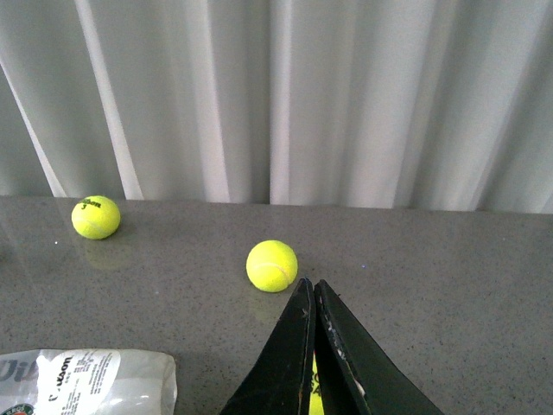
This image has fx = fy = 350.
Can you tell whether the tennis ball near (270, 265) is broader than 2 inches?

Yep.

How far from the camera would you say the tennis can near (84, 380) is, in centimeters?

It's 26.2 centimeters away.

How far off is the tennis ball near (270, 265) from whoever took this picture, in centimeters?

42.8 centimeters from the camera.

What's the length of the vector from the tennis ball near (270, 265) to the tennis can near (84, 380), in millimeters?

Around 226 millimeters.

